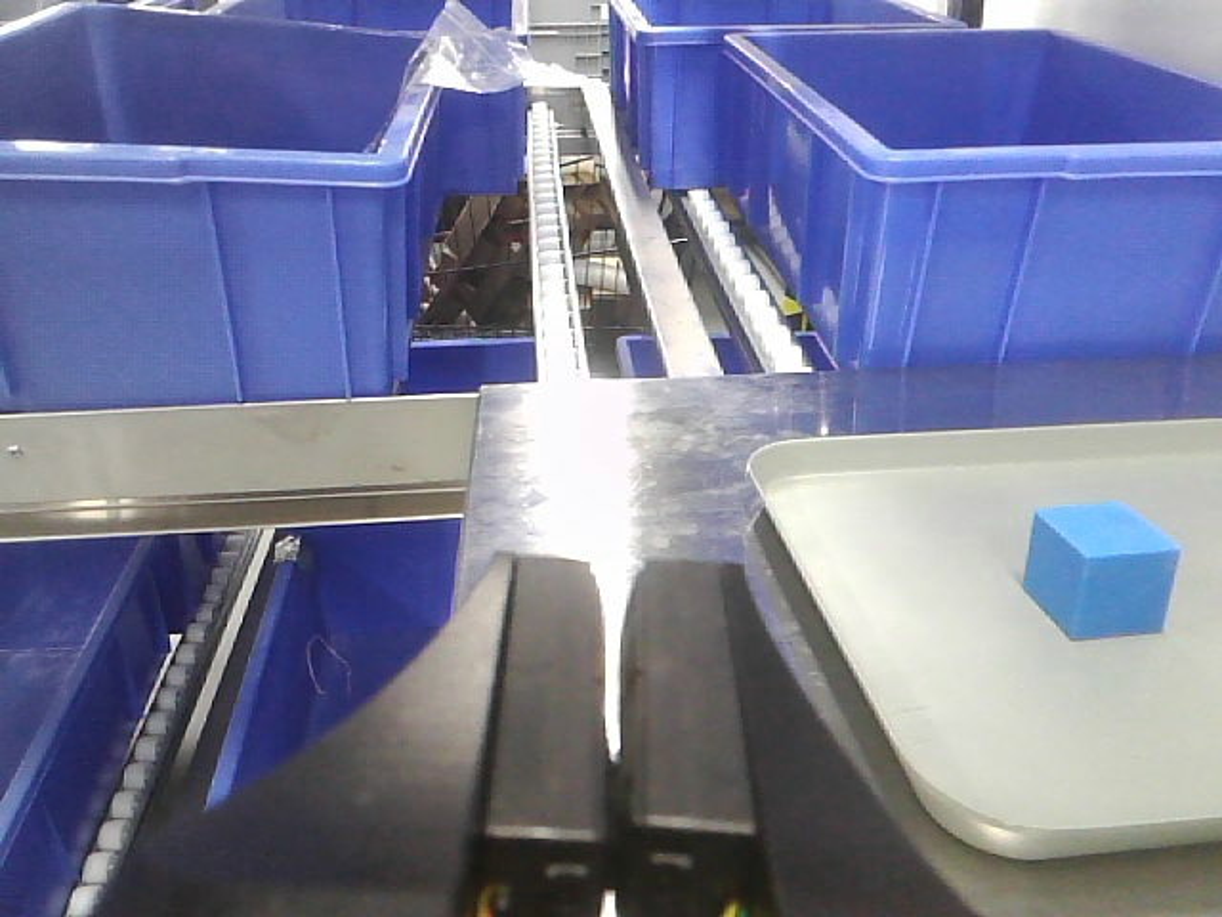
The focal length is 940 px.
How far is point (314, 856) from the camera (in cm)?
6.7
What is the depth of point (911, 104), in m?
0.99
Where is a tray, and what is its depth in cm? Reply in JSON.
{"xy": [898, 633], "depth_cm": 35.2}
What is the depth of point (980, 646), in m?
0.34
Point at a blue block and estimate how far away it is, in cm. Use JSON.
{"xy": [1102, 570], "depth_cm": 32.9}
